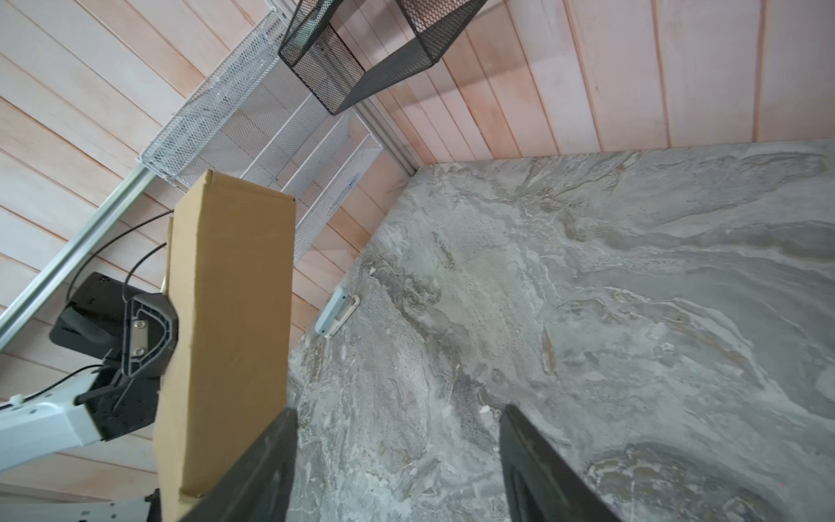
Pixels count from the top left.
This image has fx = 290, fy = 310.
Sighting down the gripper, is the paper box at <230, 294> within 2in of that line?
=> no
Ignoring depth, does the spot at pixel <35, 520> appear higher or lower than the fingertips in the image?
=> lower
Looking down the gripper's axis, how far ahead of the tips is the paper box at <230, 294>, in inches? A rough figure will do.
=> around 3in
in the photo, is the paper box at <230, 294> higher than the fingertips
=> yes
